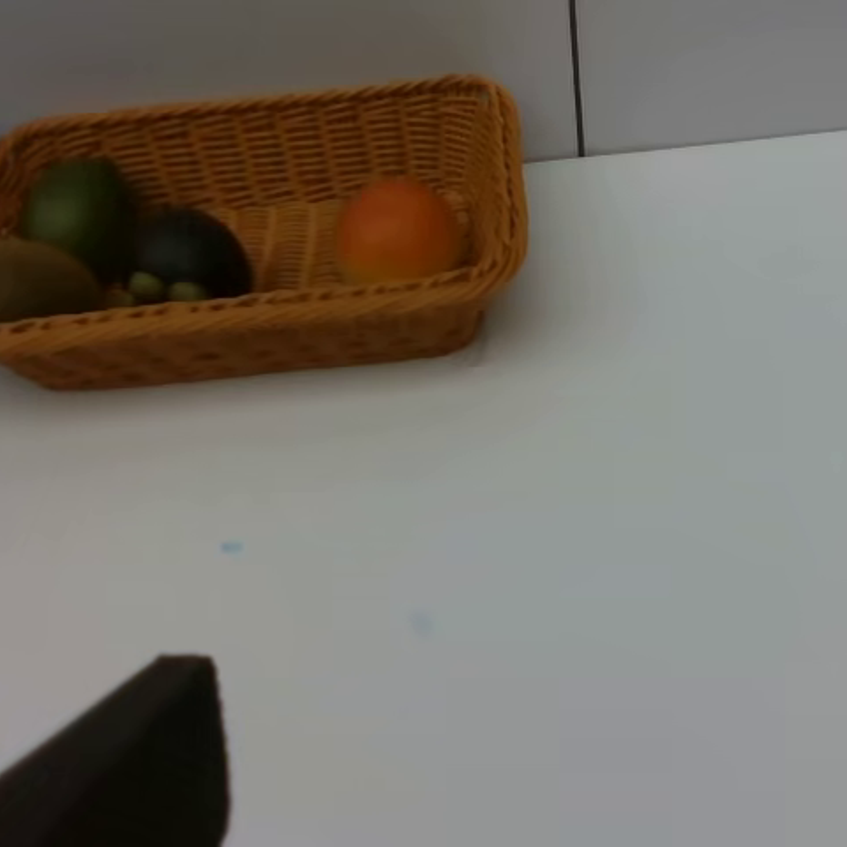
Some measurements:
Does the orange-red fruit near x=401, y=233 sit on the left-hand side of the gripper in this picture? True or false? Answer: true
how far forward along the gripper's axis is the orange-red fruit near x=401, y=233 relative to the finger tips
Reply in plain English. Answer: Along where the gripper points, the separation between its tips and the orange-red fruit near x=401, y=233 is 17.3in.
